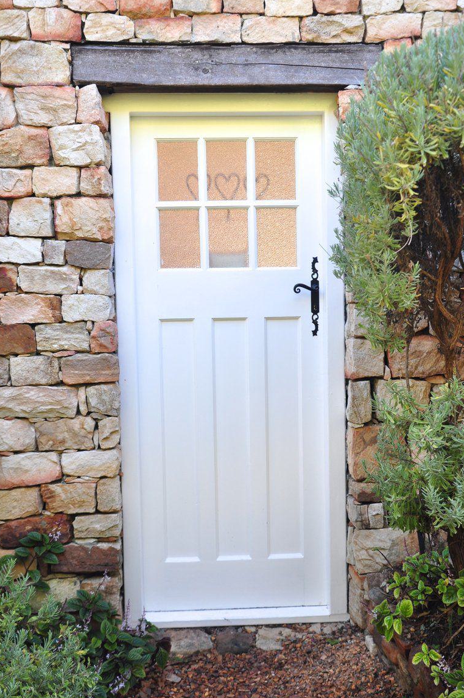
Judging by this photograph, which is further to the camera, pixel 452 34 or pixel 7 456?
pixel 7 456

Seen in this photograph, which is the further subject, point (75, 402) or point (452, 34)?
point (75, 402)

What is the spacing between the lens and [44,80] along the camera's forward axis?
2.32 m

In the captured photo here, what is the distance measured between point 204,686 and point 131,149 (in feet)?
7.70

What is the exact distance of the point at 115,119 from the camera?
2.47 metres

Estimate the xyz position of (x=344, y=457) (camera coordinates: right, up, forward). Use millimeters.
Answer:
(529, -510, 2604)

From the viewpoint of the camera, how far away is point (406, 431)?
202 centimetres

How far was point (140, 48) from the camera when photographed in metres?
2.34

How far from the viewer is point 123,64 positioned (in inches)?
92.1

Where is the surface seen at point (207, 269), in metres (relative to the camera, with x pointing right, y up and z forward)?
(-0.12, 0.37, 2.60)

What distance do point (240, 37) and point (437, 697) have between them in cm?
258

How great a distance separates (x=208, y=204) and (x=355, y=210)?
87cm

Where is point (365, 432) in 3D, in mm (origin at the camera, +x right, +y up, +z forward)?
(604, -377, 2503)

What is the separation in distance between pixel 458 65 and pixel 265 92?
3.51 feet

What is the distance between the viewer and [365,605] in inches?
98.0

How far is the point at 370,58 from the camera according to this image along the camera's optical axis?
237cm

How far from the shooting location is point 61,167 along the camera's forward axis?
235 cm

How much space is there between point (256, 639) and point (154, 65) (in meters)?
2.58

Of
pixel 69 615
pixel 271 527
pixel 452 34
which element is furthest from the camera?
pixel 271 527

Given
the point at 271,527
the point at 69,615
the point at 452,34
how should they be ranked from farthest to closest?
the point at 271,527
the point at 69,615
the point at 452,34

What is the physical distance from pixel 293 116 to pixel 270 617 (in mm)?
2348

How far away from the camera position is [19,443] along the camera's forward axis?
240 centimetres
